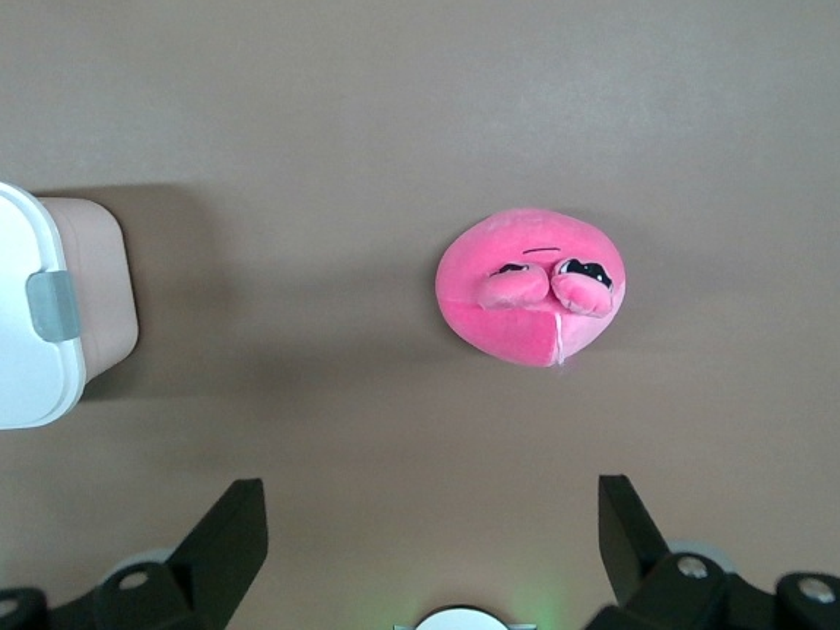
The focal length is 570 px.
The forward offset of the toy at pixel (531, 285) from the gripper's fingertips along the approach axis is twenty-nine centimetres.
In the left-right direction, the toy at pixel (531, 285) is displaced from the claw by six centimetres to the right.
